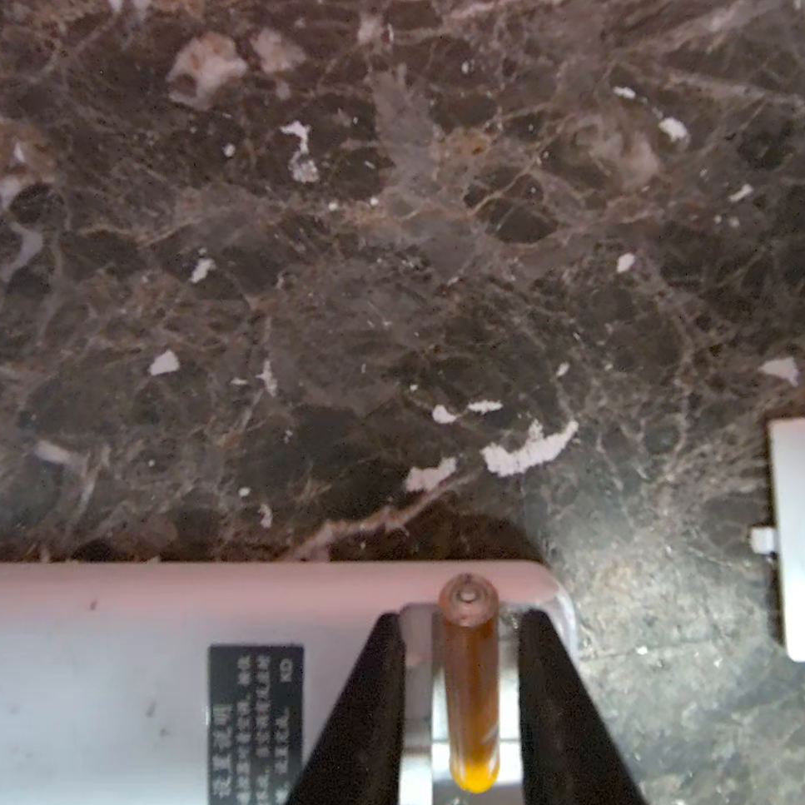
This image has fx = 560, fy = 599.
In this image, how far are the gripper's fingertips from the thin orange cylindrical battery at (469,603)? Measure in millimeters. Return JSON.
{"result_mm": 7}
